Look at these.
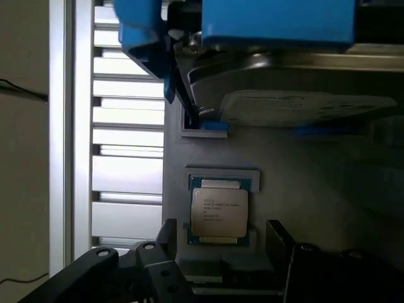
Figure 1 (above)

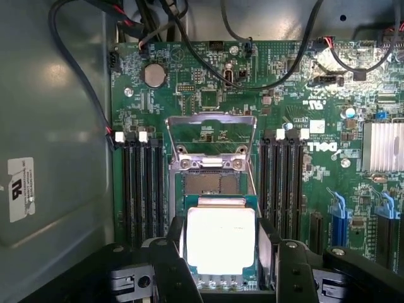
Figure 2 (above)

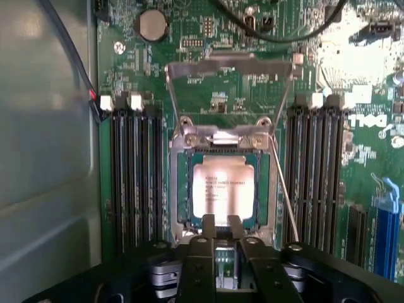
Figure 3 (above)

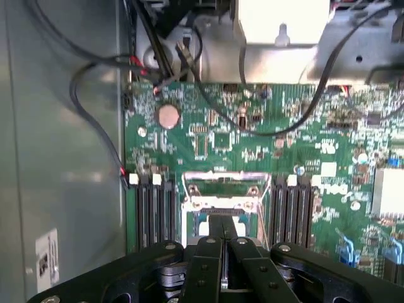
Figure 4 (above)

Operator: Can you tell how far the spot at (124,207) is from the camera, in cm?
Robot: around 23.7 cm
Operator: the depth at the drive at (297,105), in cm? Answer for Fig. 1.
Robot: around 9.4 cm
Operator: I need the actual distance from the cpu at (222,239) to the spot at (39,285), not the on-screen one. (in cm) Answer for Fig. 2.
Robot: around 10.6 cm
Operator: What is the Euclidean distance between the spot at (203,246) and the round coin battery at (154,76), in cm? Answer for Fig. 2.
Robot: around 15.2 cm
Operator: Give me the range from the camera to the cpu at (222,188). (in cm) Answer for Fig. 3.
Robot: around 17.4 cm
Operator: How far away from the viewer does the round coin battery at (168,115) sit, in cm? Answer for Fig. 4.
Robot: around 22.2 cm
